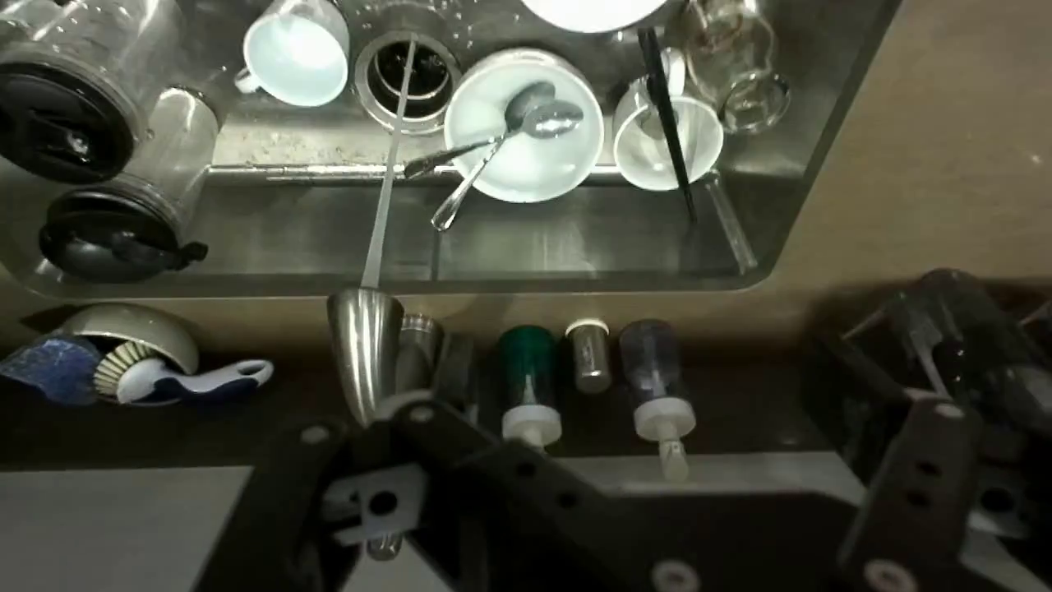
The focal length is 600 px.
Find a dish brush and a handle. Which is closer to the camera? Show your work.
Dish brush: pixel (129, 352), depth ~ 59.2 cm
Handle: pixel (422, 165), depth ~ 65.6 cm
Compare the depths: 59.2 < 65.6
Closer: dish brush
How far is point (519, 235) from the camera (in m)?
0.675
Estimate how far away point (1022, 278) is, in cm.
62.3
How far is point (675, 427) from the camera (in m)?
0.580
